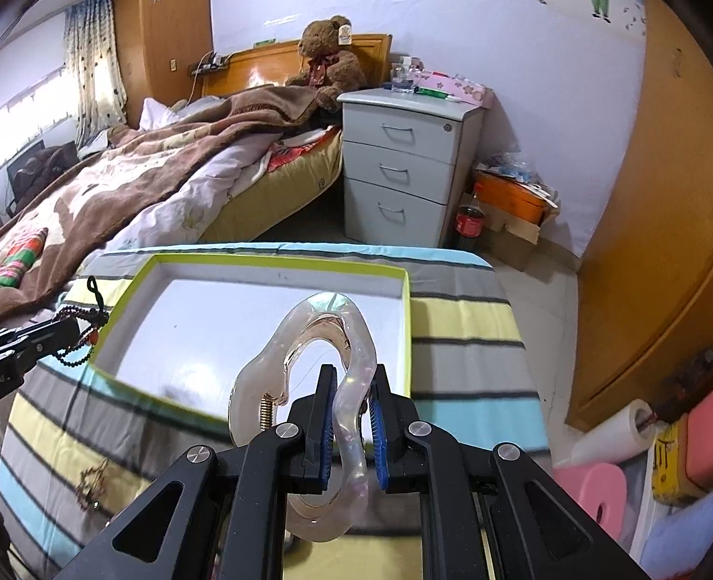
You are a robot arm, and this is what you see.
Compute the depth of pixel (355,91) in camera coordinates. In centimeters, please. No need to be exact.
87 cm.
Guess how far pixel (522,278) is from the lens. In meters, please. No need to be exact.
1.01 m.
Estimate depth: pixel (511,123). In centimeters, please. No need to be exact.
89 cm.
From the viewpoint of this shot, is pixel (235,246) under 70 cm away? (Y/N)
Y.
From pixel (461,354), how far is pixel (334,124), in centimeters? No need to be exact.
95 cm.
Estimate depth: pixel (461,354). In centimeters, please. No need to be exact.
22 cm.
